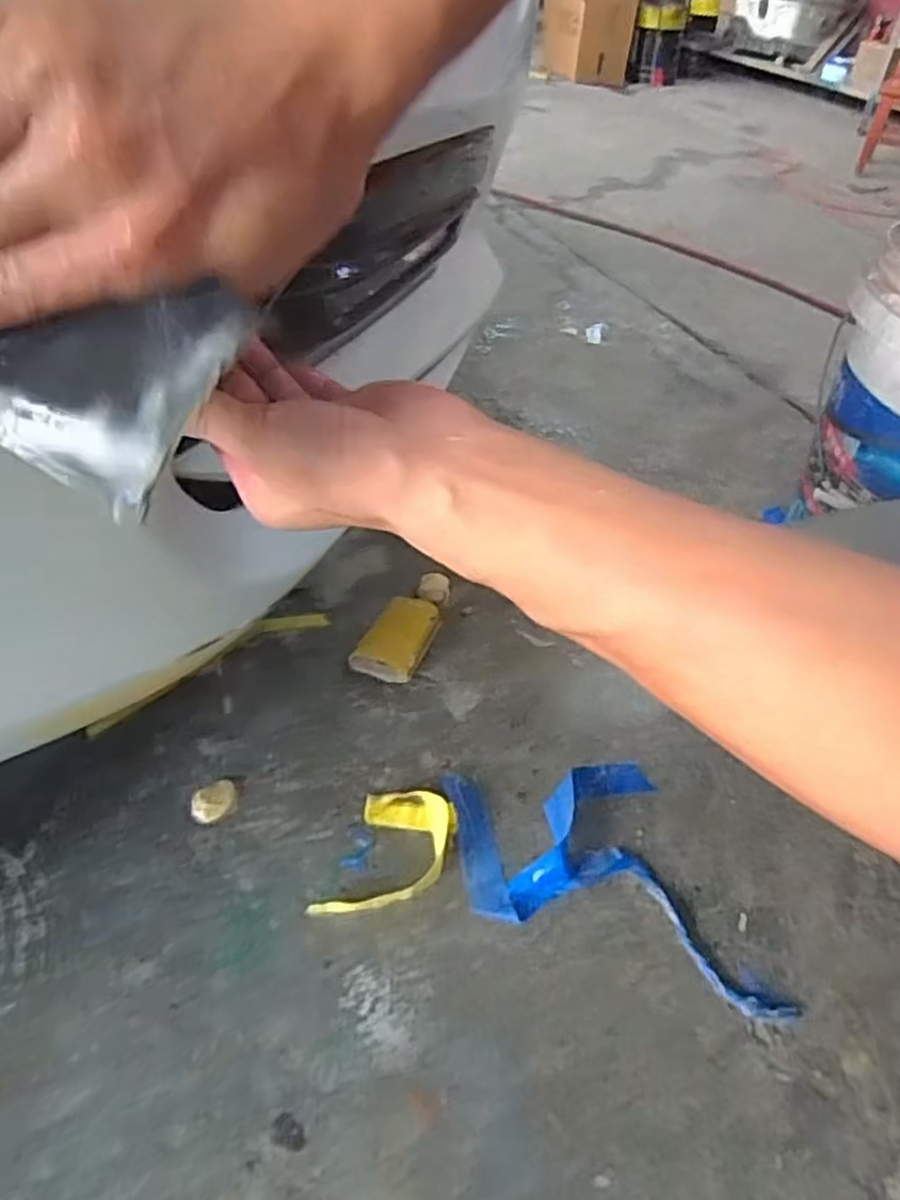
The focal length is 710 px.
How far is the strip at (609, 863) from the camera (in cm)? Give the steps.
Edge pixels: (463, 881), (799, 1008)
Physical size ≈ 25.4 cm
Apparent size = √((799 − 463)² + (1008 − 881)²) = 359 px
Distance from the camera = focal length × physical size ÷ apparent size = 710 × 25.4 ÷ 359 = 50.2 cm
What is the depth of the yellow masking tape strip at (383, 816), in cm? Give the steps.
Edge pixels: (306, 914), (452, 803)
Physical size ≈ 13.1 cm
Apparent size = √((452 − 306)² + (914 − 803)²) = 183 px
Distance from the camera = focal length × physical size ÷ apparent size = 710 × 13.1 ÷ 183 = 50.8 cm
